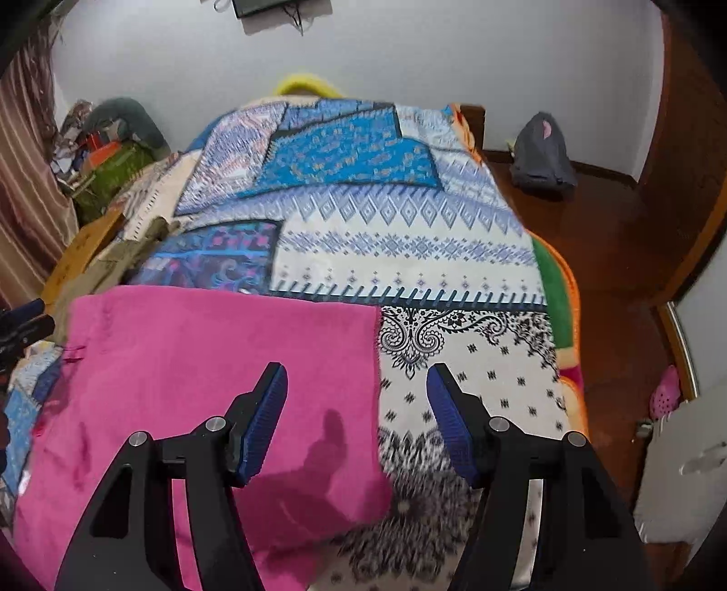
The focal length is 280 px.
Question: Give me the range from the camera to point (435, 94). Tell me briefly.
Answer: The camera sees point (435, 94) at a depth of 103.5 centimetres.

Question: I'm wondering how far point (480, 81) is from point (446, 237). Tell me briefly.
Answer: The segment joining point (446, 237) and point (480, 81) has a length of 132.8 centimetres.

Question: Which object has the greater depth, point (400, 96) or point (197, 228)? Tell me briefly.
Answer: Of point (400, 96) and point (197, 228), the more remote from the camera is point (400, 96).

